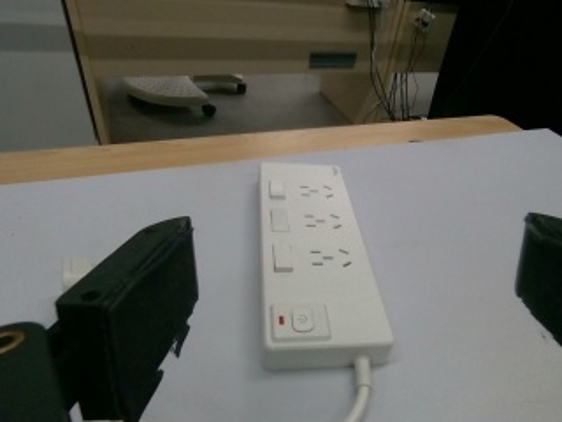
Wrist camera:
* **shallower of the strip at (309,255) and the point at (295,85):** the strip at (309,255)
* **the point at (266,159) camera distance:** 45 cm
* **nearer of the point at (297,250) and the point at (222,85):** the point at (297,250)
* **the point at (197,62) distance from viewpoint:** 141 cm
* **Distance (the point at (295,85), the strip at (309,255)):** 218 cm
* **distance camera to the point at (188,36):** 134 cm
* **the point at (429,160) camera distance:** 48 cm
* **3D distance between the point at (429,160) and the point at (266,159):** 21 cm
